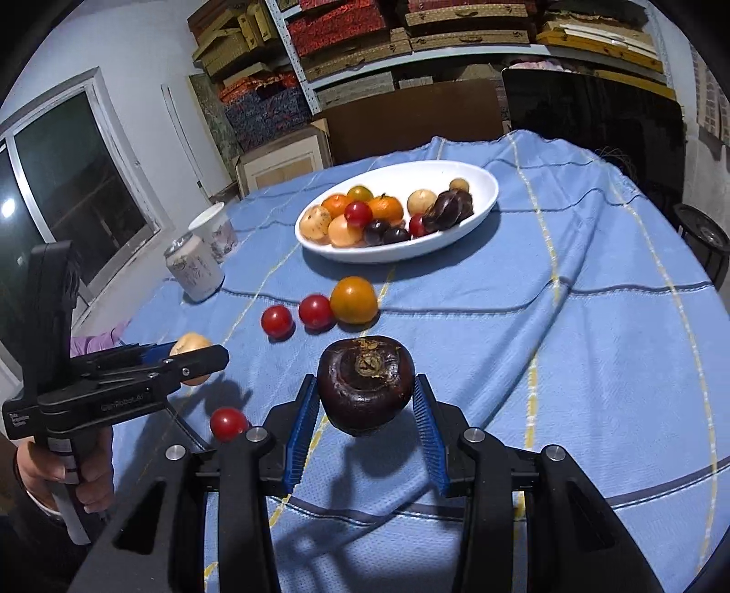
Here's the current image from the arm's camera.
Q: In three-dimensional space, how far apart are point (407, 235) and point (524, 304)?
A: approx. 12.4 centimetres
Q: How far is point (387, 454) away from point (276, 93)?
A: approx. 173.7 centimetres
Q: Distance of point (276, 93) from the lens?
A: approx. 117.0 centimetres
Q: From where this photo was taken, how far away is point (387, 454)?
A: approx. 15.2 centimetres
